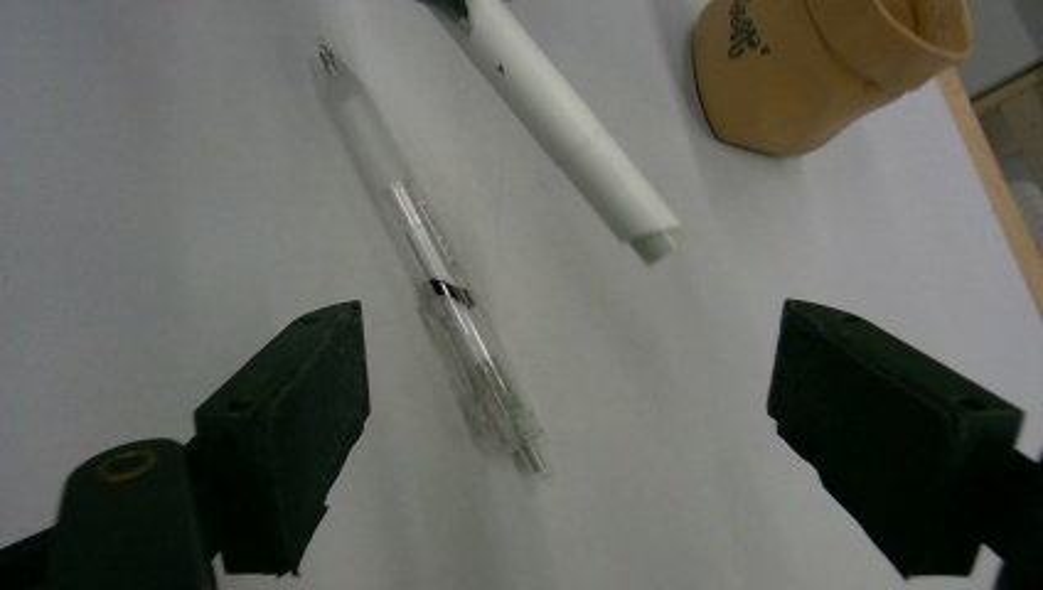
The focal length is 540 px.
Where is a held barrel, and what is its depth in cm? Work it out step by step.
Location: (567, 126)
Edge pixels: (537, 139), (583, 102)
Size in the image = √((583 − 537)² + (139 − 102)²) = 59 px
Real size ≈ 1.2 cm
Distance = focal length × real size / size in the image = 540 × 1.2 / 59 = 11.0 cm
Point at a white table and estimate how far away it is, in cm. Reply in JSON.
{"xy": [151, 148], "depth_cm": 14.2}
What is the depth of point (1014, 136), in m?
1.133
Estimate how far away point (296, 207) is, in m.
0.153
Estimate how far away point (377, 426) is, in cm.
14.6
